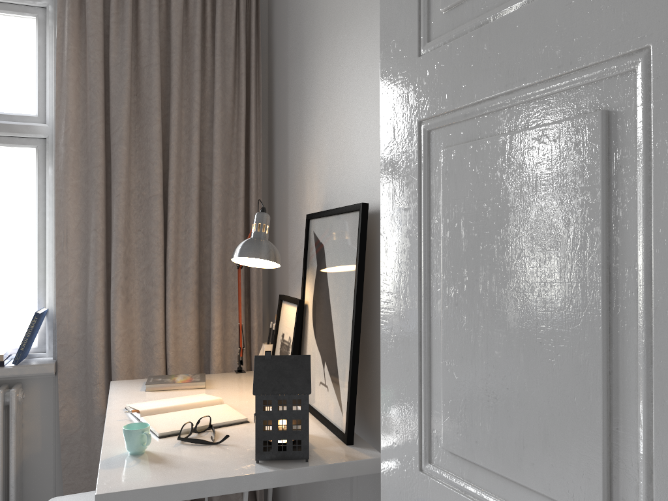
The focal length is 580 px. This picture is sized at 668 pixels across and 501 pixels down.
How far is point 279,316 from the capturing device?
2101 mm

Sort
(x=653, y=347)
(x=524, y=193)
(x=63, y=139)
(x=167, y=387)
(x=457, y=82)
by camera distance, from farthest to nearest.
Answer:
(x=63, y=139) → (x=167, y=387) → (x=457, y=82) → (x=524, y=193) → (x=653, y=347)

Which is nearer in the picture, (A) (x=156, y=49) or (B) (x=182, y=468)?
(B) (x=182, y=468)

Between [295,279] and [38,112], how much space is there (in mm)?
1321

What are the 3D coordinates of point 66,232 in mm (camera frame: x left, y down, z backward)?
(1069, -64, -2315)

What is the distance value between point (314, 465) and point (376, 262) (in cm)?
52

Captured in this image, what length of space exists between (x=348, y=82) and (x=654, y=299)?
49.2 inches

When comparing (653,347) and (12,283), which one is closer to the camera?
(653,347)

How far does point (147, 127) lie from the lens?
7.87 ft

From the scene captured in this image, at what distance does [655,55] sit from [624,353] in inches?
13.2

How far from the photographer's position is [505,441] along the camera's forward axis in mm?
823

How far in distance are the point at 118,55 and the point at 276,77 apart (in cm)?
66

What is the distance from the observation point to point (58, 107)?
231 cm

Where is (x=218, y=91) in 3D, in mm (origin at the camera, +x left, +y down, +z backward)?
(494, -670, -2471)

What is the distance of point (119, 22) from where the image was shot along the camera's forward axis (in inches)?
93.5

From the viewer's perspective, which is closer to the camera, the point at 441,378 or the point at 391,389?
the point at 441,378

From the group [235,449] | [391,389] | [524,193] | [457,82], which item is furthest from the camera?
[235,449]

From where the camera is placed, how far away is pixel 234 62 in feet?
8.35

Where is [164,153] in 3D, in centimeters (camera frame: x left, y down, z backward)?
(73, -41, -248)

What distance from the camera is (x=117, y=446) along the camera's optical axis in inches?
57.2

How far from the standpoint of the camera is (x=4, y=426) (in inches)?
88.4

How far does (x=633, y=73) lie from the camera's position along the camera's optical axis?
66cm

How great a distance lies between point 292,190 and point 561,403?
1.68m
